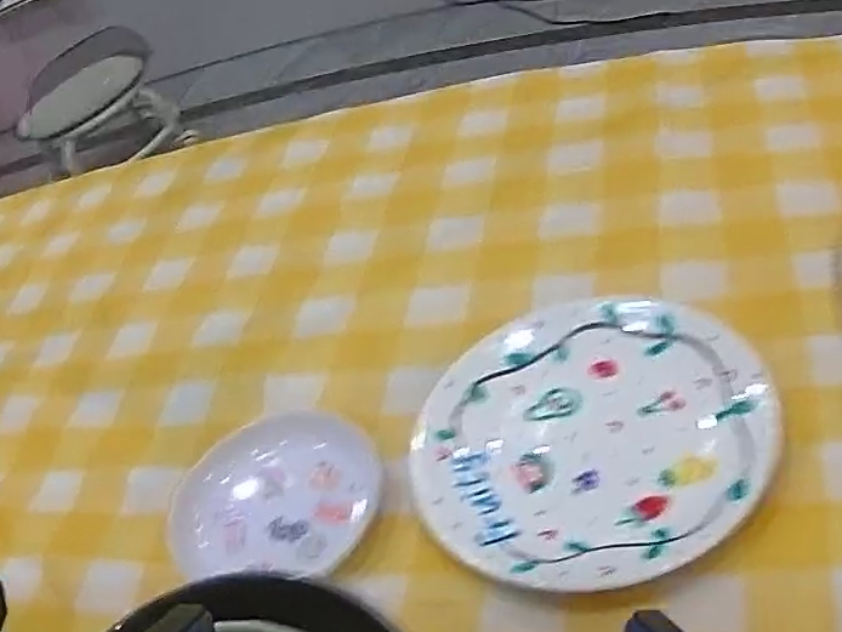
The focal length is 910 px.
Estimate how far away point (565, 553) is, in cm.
32.5
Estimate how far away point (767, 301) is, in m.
0.386
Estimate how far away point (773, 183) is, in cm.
43.8
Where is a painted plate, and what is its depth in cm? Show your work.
Location: (593, 448)
Edges: (409, 463), (782, 427)
Span in pixels = √((782 − 409)² + (463 − 427)²) = 375 px
Real span ≈ 14.9 cm
Depth = focal length × real span / span in pixels = 910 × 14.9 / 375 = 36.2 cm
